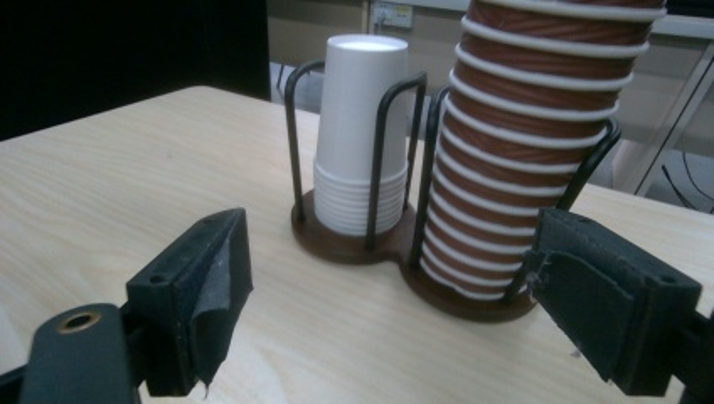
Query: what is distance between the spot at (x=615, y=54) and the spot at (x=406, y=226)
I need it in centimetres. Format: JSON
Result: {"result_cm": 18.3}
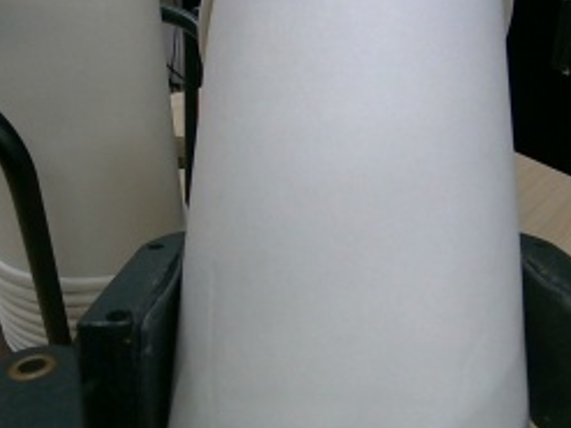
Query: what is distance between the spot at (x=262, y=350) and the spot at (x=169, y=359)
I need it in centimetres. Format: JSON
Result: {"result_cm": 2.3}
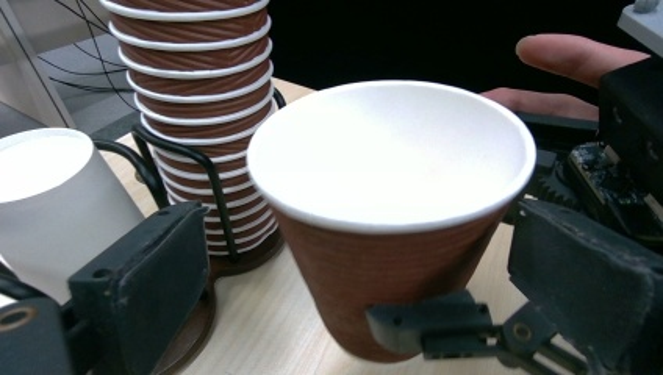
Query: what is distance between the spot at (x=529, y=128) and the spot at (x=573, y=250)
I need it in centimetres. Format: JSON
Result: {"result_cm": 8.4}
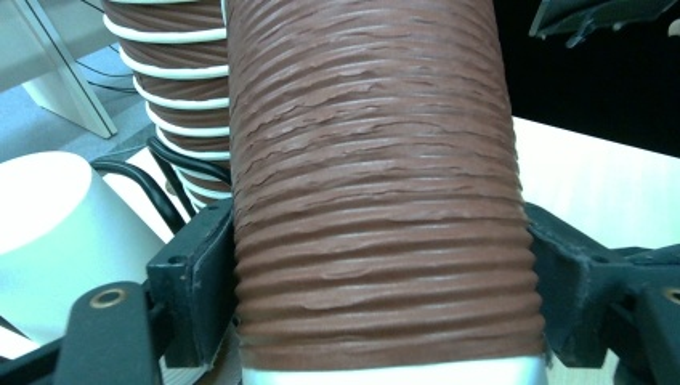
Query: what is distance between the spot at (x=445, y=364) and the spot at (x=295, y=24)
I need it in centimetres. Format: JSON
Result: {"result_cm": 6.3}
